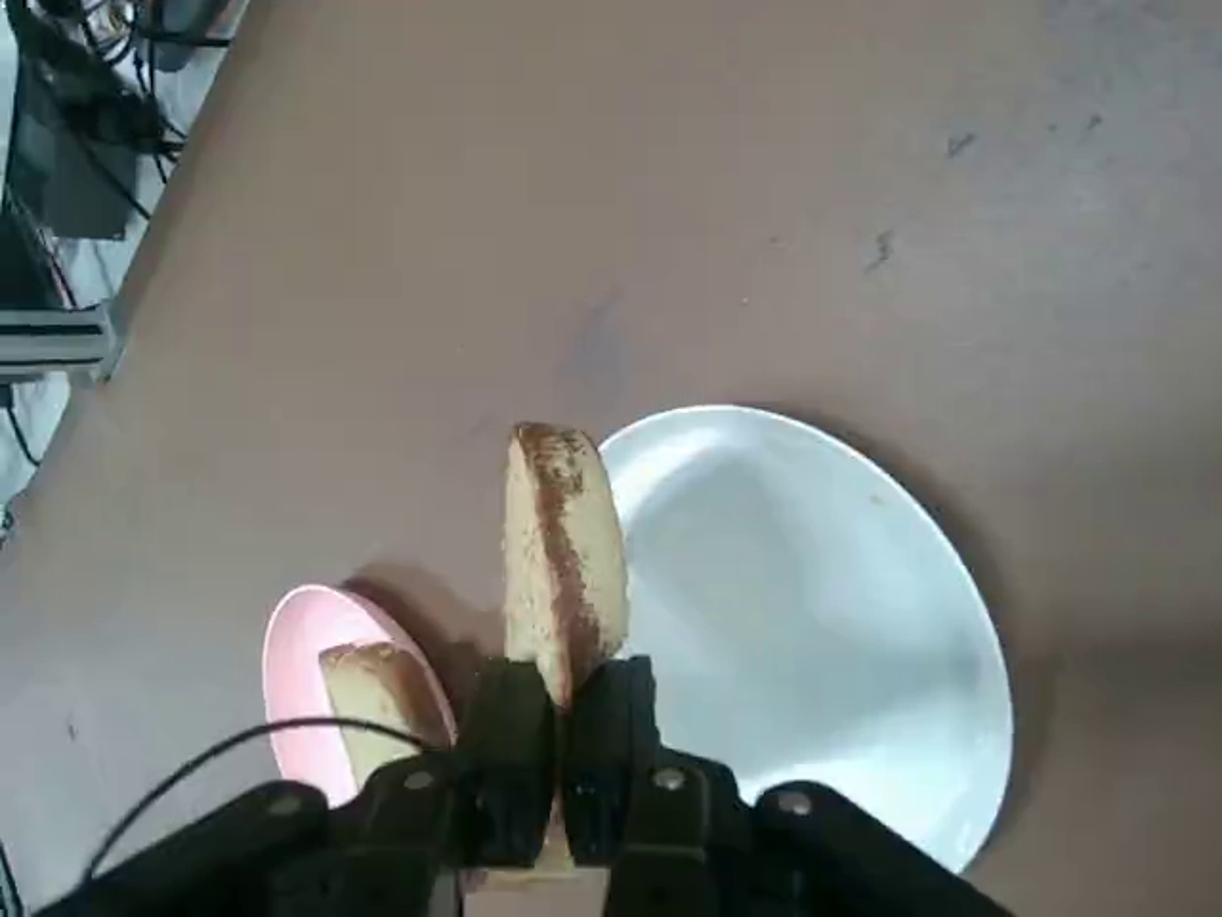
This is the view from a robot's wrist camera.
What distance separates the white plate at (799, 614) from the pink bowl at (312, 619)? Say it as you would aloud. thirty-three centimetres
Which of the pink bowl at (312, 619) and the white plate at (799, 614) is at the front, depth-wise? the white plate
